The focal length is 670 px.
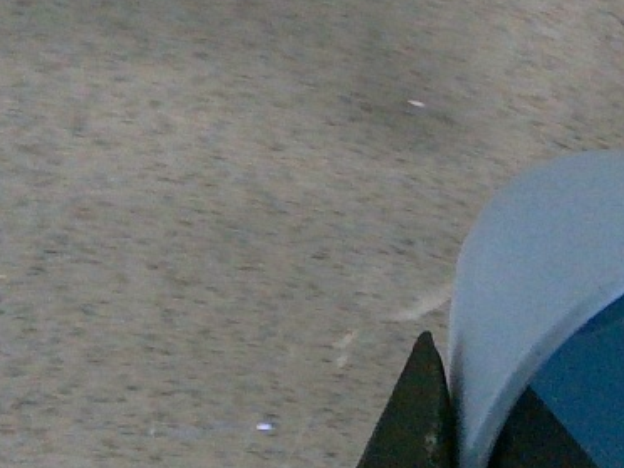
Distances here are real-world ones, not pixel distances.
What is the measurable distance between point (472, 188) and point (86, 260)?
13.2 cm

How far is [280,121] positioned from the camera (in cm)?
23.0

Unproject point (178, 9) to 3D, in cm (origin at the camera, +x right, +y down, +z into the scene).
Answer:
(-4.5, -7.6, 23.0)

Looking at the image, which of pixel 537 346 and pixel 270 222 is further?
pixel 270 222

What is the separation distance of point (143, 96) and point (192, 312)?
0.074 m

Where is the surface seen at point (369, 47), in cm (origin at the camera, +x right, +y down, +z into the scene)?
(2.0, -6.5, 23.0)

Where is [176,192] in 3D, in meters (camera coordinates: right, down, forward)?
(-0.045, -0.014, 0.231)

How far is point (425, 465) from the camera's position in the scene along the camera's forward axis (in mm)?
69

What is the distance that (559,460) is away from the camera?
69mm

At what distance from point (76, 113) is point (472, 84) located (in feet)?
0.441

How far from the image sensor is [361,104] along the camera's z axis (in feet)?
0.755

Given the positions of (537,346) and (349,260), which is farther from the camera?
(349,260)

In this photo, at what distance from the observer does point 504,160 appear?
228mm

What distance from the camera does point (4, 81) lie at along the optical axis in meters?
0.231

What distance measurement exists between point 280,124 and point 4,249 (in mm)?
99

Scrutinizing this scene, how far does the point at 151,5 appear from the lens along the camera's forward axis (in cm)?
23.1

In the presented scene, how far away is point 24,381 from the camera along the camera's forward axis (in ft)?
0.758

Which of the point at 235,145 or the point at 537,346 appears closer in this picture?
the point at 537,346

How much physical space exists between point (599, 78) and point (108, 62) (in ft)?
0.560

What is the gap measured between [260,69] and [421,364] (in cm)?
16.4

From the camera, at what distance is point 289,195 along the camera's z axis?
0.230 metres
